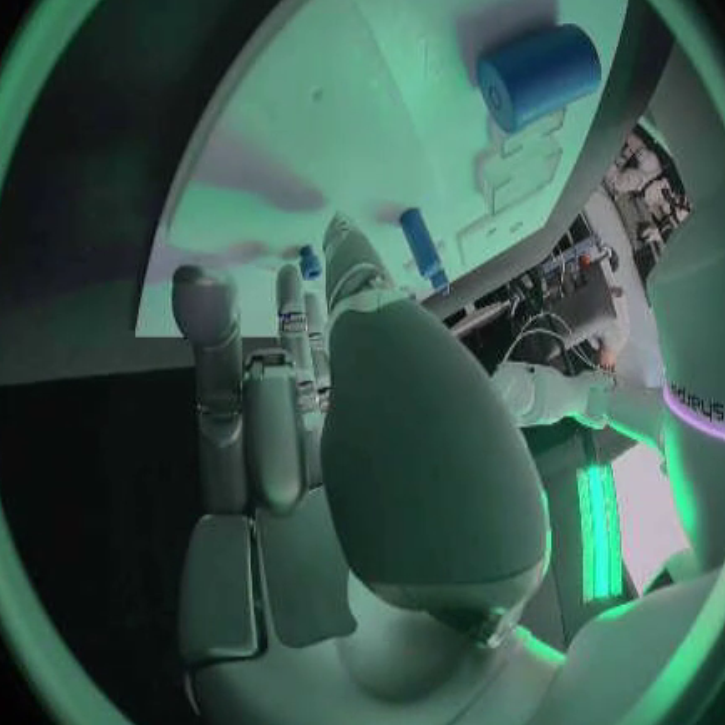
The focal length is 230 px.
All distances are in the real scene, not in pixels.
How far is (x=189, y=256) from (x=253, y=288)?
0.06 metres

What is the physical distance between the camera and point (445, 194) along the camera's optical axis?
14.7cm

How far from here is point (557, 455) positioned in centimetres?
208.7

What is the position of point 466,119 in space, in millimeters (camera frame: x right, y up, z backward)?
(59, 111, -90)

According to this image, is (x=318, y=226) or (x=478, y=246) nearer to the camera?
(x=318, y=226)

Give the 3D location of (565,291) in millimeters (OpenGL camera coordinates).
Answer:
(1368, 365, -1109)

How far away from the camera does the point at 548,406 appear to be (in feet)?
1.22

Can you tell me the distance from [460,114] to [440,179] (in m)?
0.04

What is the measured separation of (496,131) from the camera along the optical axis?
0.10 metres

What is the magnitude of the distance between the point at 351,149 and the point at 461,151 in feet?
0.26

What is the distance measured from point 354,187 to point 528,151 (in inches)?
5.00

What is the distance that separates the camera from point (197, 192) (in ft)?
0.23

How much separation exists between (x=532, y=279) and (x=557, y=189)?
649mm

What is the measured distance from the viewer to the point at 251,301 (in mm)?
173

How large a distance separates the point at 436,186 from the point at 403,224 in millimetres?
37

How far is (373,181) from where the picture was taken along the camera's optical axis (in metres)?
0.11

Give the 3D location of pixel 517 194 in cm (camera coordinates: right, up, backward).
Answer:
(12.8, 11.1, -13.9)

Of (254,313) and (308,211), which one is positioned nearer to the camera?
(308,211)

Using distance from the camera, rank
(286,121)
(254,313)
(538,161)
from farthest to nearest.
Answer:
1. (254,313)
2. (538,161)
3. (286,121)

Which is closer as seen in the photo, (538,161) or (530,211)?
(538,161)

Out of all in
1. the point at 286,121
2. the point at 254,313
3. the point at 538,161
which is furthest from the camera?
the point at 254,313

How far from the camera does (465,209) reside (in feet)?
0.57

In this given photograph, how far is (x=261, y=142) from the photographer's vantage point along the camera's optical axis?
0.225 feet
